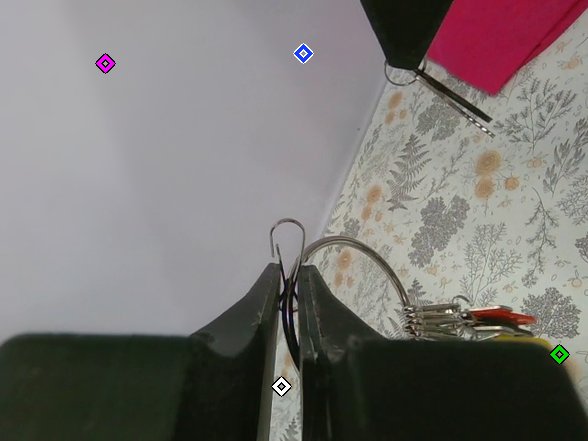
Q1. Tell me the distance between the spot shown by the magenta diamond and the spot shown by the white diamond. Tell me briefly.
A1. That's roughly 72.1 cm.

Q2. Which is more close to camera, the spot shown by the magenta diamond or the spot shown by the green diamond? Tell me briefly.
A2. I'd say the spot shown by the green diamond.

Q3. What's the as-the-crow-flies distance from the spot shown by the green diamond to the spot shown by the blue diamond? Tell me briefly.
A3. Estimated: 67.5 cm.

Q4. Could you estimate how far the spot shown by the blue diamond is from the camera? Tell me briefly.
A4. 74.6 cm, roughly.

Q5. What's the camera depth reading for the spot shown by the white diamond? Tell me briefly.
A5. The depth is 78.7 cm.

